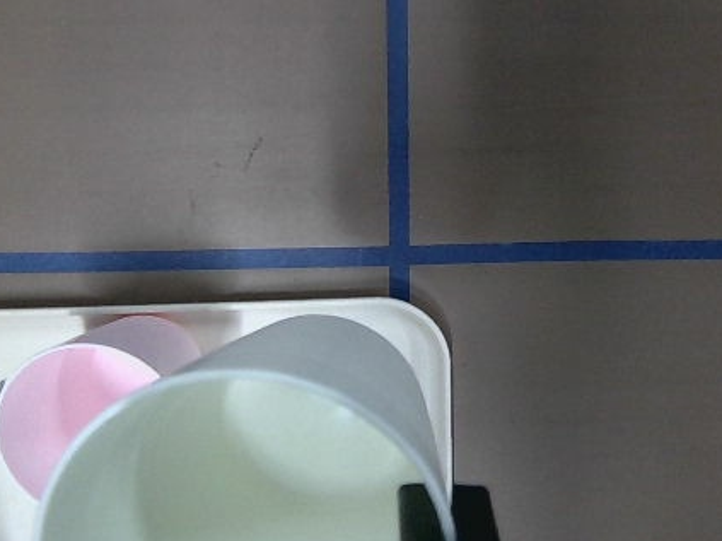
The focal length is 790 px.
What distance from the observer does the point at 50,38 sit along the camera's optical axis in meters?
0.367

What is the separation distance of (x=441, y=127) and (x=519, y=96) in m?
0.040

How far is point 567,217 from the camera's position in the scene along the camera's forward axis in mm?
381

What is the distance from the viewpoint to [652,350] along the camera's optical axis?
0.394 metres

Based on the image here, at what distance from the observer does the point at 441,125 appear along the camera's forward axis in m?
0.373

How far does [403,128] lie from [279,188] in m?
0.066

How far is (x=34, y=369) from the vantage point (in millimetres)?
327

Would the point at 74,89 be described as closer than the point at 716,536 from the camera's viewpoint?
Yes

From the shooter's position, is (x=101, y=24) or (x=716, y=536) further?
(x=716, y=536)

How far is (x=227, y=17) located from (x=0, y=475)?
254mm

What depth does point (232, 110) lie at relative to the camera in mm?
373

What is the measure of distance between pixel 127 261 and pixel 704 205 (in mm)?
282

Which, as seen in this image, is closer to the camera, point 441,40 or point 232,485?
point 232,485

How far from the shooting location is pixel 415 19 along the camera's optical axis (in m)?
0.363

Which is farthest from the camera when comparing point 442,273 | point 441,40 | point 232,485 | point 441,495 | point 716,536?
point 716,536

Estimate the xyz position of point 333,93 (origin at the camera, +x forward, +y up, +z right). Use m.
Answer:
(0.370, 0.083, -0.013)

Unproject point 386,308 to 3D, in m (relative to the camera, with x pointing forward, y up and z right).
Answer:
(0.387, -0.018, 0.013)

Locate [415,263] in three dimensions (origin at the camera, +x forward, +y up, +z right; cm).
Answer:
(38.7, 0.3, 2.7)

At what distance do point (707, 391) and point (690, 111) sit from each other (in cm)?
14.2

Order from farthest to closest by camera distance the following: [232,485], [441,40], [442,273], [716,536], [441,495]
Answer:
[716,536], [442,273], [441,40], [232,485], [441,495]

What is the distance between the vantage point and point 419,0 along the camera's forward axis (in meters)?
0.361

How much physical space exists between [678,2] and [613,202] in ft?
0.318

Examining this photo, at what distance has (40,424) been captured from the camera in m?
0.343
